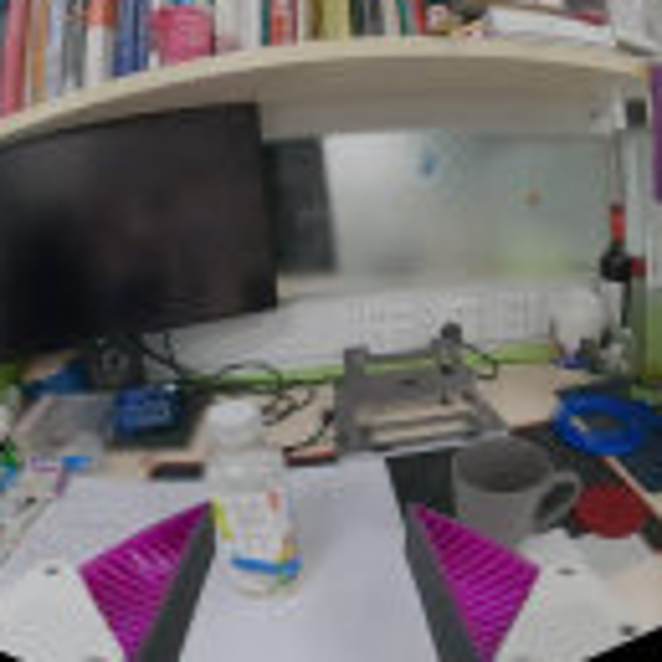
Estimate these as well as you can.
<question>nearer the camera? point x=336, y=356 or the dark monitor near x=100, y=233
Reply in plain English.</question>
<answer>Of point x=336, y=356 and the dark monitor near x=100, y=233, nearest the camera position is the dark monitor near x=100, y=233.</answer>
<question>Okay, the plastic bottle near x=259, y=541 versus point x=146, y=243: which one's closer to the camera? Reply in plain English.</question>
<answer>Between the plastic bottle near x=259, y=541 and point x=146, y=243, the one closer to the camera is the plastic bottle near x=259, y=541.</answer>
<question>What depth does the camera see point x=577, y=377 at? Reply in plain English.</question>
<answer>The range from the camera to point x=577, y=377 is 68.1cm.</answer>
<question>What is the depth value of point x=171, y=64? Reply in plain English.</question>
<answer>Point x=171, y=64 has a depth from the camera of 41.8cm.</answer>
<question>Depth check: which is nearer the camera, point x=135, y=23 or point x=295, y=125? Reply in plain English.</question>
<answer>Of point x=135, y=23 and point x=295, y=125, the lower depth value goes to point x=135, y=23.</answer>
